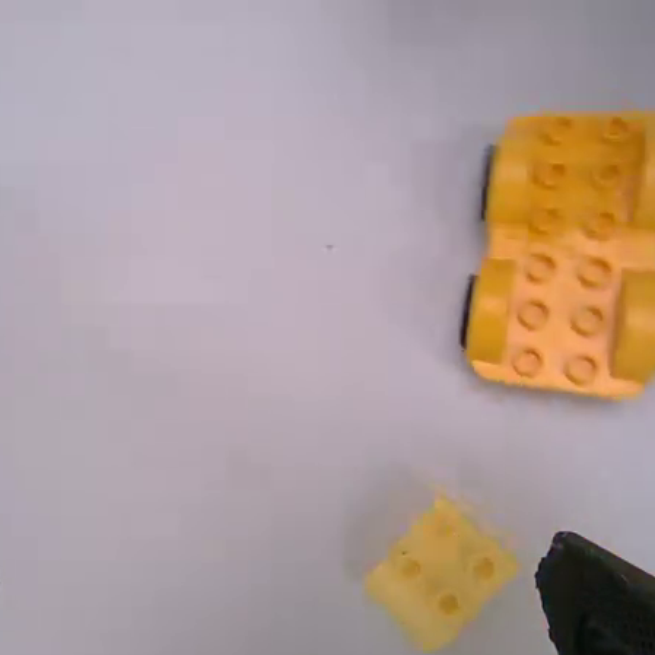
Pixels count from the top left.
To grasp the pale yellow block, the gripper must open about 1.7 in.
